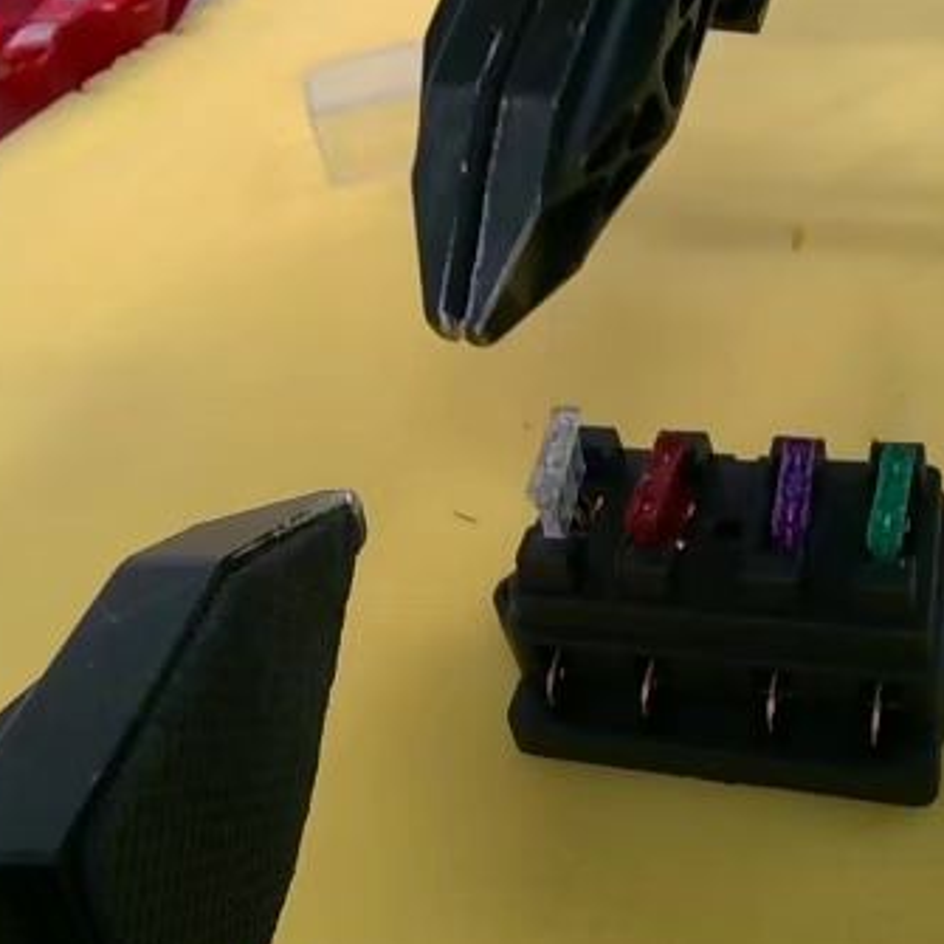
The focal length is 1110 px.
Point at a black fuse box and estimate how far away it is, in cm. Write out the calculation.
Pixel: (705, 646)
Edge pixels: (736, 780), (778, 439)
Apparent size = √((778 − 736)² + (780 − 439)²) = 344 px
Actual size ≈ 5.0 cm
Depth = focal length × actual size / apparent size = 1110 × 5.0 / 344 = 16.1 cm
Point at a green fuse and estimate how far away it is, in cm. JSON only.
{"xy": [889, 525], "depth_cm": 15.0}
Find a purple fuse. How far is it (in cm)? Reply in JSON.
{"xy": [798, 455], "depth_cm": 16.0}
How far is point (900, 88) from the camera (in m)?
0.32
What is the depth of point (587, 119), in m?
0.14
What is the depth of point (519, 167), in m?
0.14
